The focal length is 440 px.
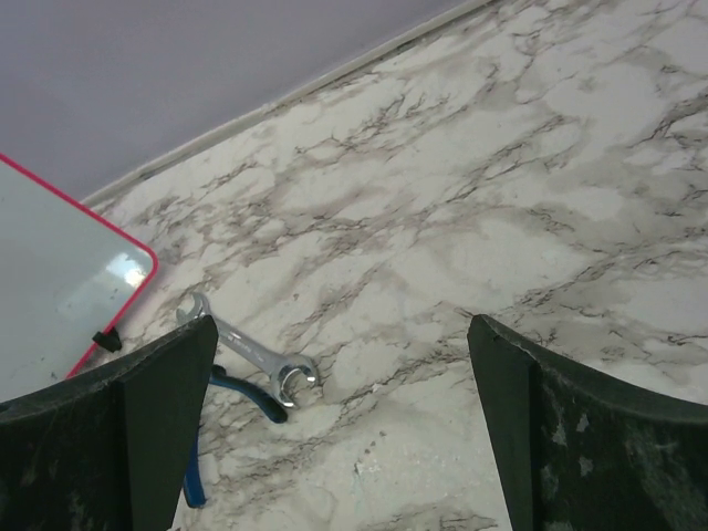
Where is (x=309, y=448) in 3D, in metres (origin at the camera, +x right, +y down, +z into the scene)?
(-0.042, 0.155, 0.372)

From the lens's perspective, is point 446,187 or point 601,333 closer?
point 601,333

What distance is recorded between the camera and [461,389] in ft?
1.091

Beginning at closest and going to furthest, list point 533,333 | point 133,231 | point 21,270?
point 533,333, point 21,270, point 133,231

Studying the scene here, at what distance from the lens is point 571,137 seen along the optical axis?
375mm

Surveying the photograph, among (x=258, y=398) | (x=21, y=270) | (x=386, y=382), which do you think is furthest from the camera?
(x=21, y=270)

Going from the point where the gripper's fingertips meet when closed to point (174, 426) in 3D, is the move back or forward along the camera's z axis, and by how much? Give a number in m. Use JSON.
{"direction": "back", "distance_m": 0.030}

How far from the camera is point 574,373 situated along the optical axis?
0.092 metres

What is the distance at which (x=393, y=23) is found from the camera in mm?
541

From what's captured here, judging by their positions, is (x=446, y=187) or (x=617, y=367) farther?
(x=446, y=187)

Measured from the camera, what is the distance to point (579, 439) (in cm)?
7.6

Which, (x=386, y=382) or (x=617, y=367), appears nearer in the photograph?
(x=617, y=367)

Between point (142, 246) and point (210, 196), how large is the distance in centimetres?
11.3

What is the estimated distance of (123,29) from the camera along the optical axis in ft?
1.707

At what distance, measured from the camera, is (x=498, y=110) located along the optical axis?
0.424 meters

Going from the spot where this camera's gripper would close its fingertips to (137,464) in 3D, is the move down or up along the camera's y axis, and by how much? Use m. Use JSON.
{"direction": "down", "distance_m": 0.026}

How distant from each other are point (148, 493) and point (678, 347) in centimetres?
31.2

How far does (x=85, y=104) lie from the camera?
24.19 inches

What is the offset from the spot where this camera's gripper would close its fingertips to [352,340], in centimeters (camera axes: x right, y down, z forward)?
(0.1, 4.6, 24.6)

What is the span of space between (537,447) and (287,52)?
58.9 centimetres

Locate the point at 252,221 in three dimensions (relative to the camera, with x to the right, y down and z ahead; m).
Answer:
(-0.128, -0.057, 0.530)

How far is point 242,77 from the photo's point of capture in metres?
0.597

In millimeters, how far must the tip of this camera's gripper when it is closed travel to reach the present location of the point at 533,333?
225

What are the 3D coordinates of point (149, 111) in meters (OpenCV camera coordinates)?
(-0.306, -0.232, 0.634)

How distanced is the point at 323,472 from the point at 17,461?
1.070 ft

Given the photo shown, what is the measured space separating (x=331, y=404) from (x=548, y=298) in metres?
0.200

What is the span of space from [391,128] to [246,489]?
0.392 m
